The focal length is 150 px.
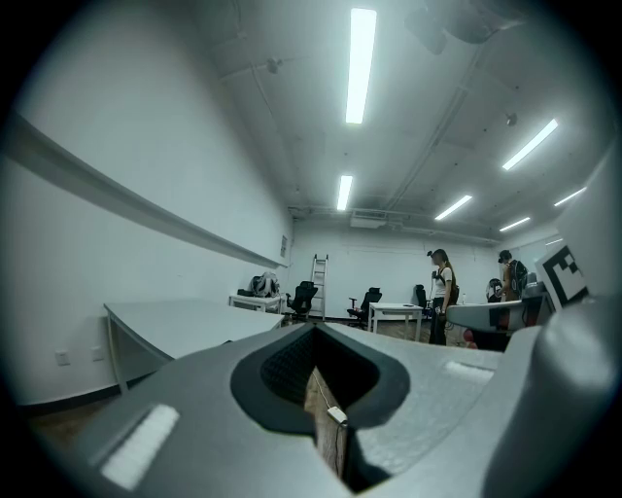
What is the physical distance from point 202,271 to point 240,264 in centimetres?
74.3

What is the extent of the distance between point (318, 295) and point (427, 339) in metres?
2.71

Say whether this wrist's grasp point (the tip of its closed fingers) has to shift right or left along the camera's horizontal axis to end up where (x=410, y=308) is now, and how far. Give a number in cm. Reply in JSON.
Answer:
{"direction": "right", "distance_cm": 147.5}

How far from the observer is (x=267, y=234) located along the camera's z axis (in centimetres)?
268.2

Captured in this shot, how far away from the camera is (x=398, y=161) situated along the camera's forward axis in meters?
2.22

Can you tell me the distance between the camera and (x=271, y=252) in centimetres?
289.9

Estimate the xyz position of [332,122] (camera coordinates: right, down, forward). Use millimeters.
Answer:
(312, -1824, 1697)

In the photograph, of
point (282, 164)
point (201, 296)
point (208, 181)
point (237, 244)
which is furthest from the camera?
point (282, 164)

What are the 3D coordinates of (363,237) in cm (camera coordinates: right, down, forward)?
(154.6, -33.9, 413.2)

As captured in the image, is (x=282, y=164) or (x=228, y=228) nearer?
(x=228, y=228)

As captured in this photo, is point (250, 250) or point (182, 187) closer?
point (182, 187)

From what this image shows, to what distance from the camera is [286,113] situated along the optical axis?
5.206 feet

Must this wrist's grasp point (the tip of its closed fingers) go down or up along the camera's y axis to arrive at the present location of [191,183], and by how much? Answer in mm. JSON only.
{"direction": "up", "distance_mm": 636}

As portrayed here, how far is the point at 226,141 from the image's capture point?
4.383 ft

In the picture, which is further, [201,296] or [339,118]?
[339,118]

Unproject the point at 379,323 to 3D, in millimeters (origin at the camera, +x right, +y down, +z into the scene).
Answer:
(1826, 1978, 3465)

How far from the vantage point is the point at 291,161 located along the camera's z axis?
2.31 meters

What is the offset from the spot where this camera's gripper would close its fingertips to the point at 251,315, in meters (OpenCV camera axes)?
(-0.502, 0.495, 0.994)

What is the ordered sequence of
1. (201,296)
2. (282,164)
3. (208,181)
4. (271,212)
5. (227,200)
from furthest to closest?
1. (271,212)
2. (282,164)
3. (227,200)
4. (201,296)
5. (208,181)

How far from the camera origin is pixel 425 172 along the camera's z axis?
234.2cm

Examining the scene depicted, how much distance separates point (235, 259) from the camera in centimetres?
196.7

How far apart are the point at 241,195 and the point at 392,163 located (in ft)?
8.69

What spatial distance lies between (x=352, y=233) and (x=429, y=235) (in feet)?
8.48

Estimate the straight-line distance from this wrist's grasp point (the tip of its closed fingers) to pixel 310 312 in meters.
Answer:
3.92

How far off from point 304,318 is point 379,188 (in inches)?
142.47

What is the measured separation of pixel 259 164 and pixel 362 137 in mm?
1707

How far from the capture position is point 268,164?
241.1 cm
